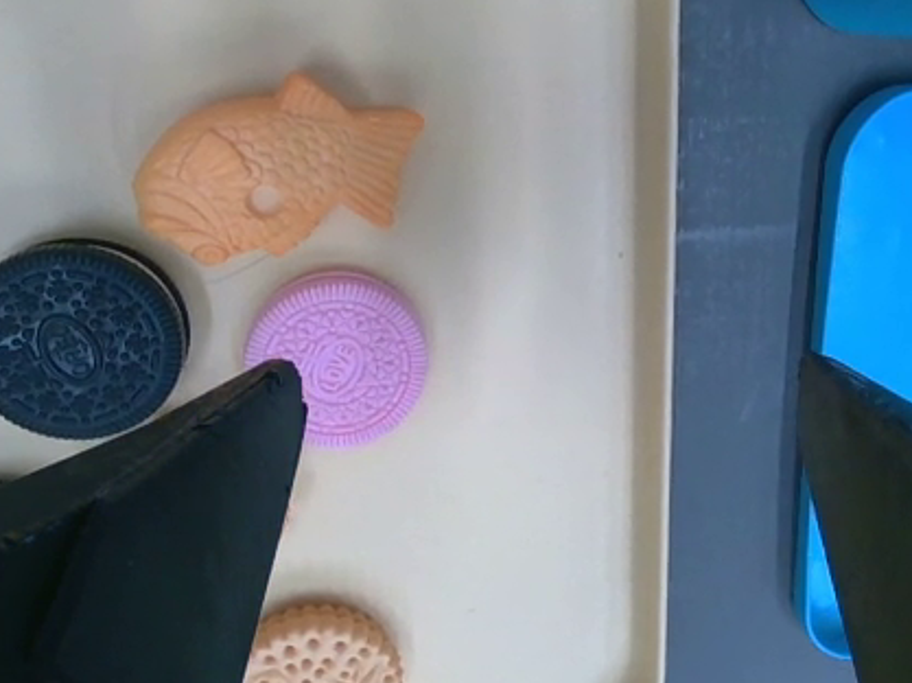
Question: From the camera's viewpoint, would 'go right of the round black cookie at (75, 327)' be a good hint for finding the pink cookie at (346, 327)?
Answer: yes

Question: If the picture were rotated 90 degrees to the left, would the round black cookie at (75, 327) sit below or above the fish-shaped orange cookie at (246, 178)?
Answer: below

